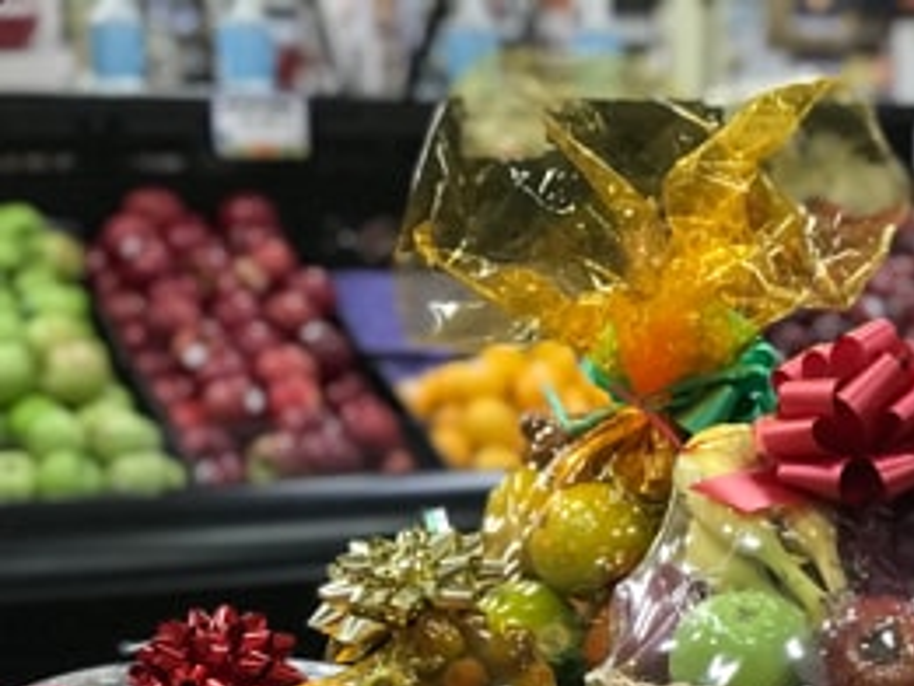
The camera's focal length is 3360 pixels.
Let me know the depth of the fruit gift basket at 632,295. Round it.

Roughly 1.9m

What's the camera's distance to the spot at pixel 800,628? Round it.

Roughly 1.7m

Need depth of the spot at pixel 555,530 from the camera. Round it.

Roughly 1.9m

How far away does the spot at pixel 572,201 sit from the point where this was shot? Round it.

Roughly 1.9m

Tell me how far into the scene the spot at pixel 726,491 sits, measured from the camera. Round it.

Roughly 1.8m

